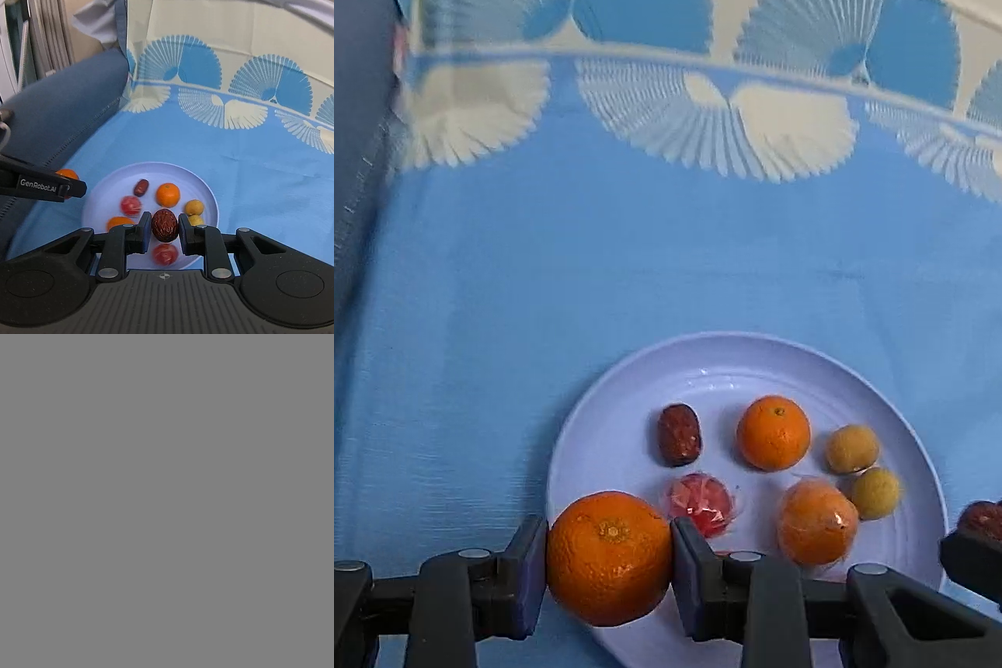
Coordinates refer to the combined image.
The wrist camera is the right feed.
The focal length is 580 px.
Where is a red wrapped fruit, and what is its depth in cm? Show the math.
Position in the image: (703, 495)
Endpoints: (671, 484), (732, 521)
Size in the image = sqrt((732 - 671)^2 + (521 - 484)^2) = 71 px
Real size: about 3.2 cm
Distance from the camera = focal length * real size / size in the image = 580 * 3.2 / 71 = 26.1 cm
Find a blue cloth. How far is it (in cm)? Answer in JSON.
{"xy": [784, 289], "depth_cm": 37.7}
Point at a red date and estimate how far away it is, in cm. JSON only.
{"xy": [679, 433], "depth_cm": 28.2}
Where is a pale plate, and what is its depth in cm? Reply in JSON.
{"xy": [900, 431], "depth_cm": 28.6}
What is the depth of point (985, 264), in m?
0.411
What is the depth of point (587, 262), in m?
0.375
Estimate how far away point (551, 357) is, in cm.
32.8
